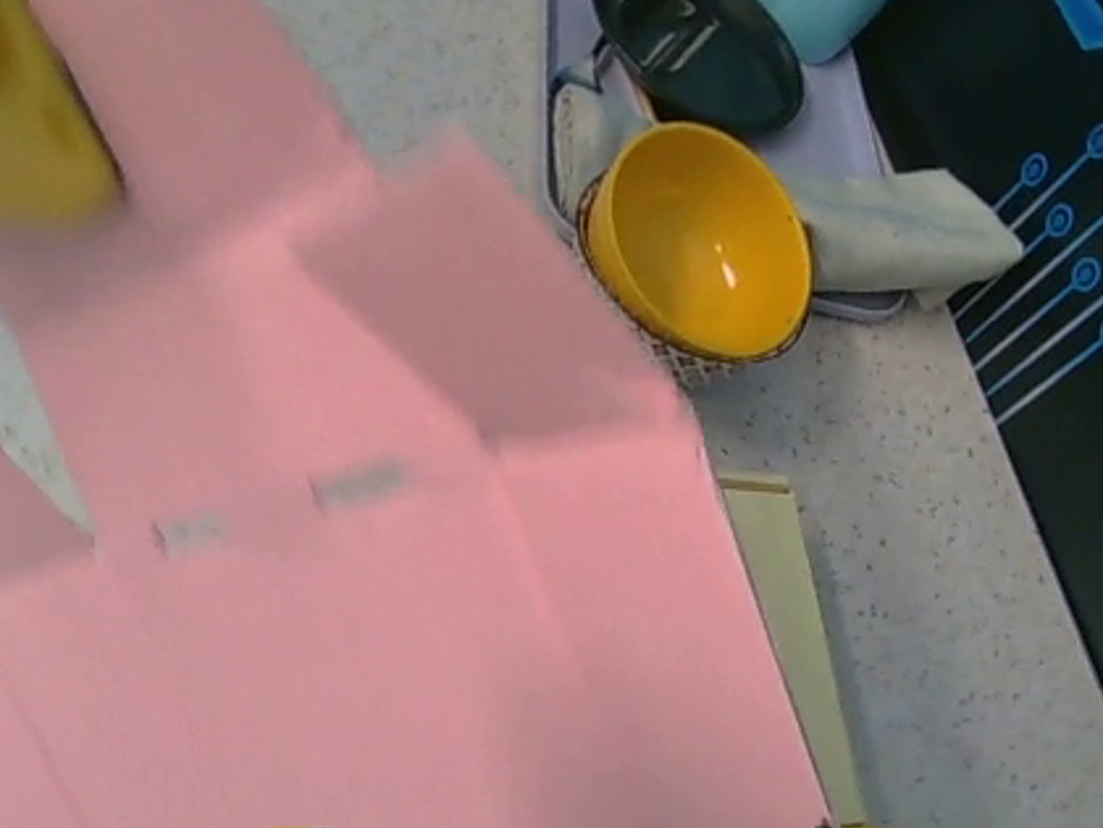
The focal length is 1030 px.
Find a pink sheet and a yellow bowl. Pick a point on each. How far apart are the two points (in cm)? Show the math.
Pink sheet: pixel (408, 592), depth ≈ 17.5 cm
Yellow bowl: pixel (694, 227), depth ≈ 48.9 cm
Offset in the image plane ≈ 17.1 cm
Depth offset = 48.9 - 17.5 = 31.4 cm
Straight-line distance = √(offset in the image plane² + depth offset²) = √(17.1² + 31.4²) = 35.8 cm
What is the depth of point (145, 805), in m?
0.21
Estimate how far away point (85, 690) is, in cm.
21.3
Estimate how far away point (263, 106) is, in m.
0.15
